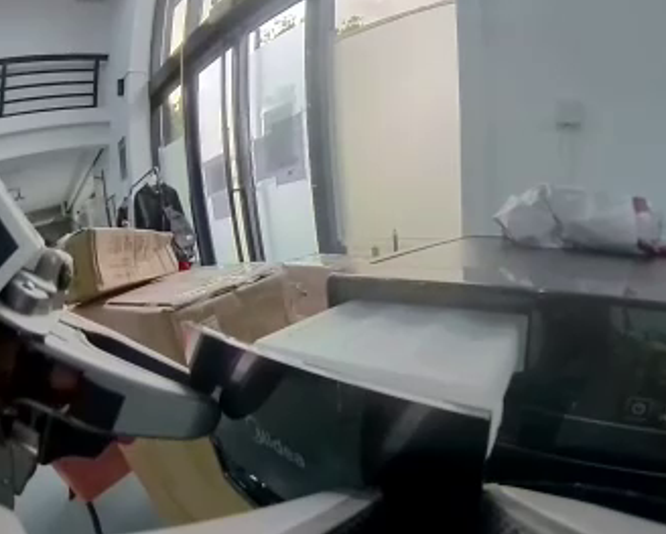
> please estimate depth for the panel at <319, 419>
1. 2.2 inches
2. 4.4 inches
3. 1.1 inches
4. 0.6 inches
2.
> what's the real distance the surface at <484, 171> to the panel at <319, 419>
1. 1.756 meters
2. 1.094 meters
2.
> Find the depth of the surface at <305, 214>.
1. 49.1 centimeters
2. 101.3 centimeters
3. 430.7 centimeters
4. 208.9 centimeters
4.
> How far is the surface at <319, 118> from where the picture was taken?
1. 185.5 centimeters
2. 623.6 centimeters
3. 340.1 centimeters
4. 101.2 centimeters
1.
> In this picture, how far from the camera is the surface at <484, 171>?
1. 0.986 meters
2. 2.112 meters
1.
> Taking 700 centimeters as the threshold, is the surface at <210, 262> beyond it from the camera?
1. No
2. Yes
1.
